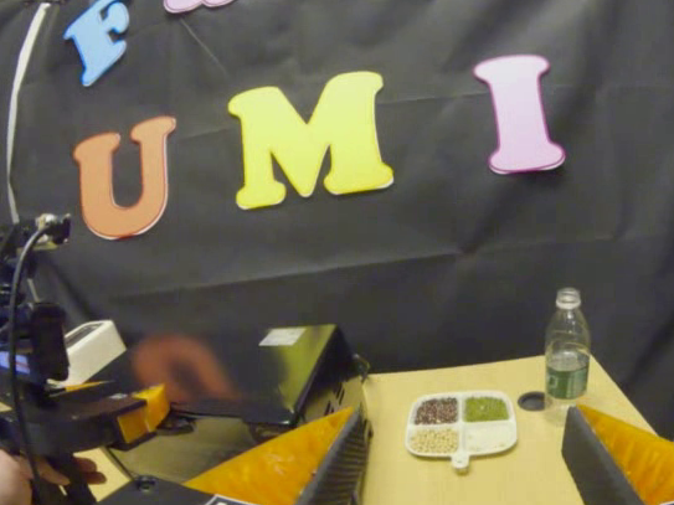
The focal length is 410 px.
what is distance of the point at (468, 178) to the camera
Roughly 30.5 inches.
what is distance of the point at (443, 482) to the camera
Roughly 16.0 inches.
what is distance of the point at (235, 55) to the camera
Roughly 32.3 inches.
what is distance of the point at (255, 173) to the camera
Roughly 34.4 inches.
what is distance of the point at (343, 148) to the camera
Roughly 32.7 inches.
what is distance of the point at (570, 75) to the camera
Roughly 26.3 inches.
